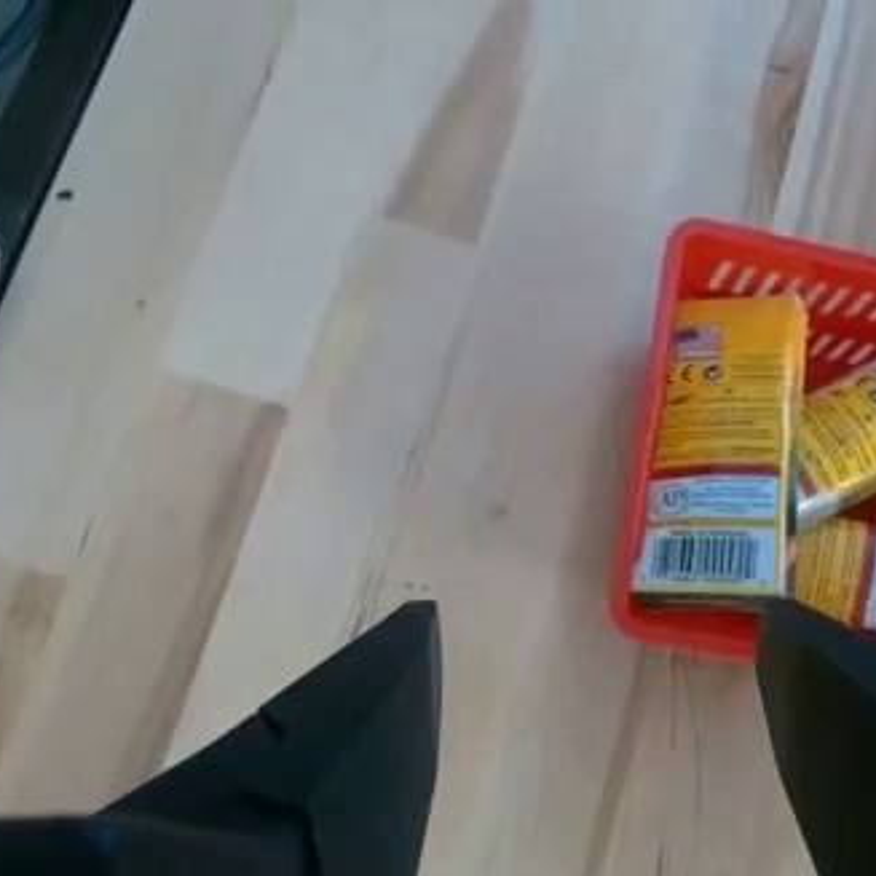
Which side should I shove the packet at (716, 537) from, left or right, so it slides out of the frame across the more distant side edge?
right
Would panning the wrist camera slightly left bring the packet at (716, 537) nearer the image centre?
no
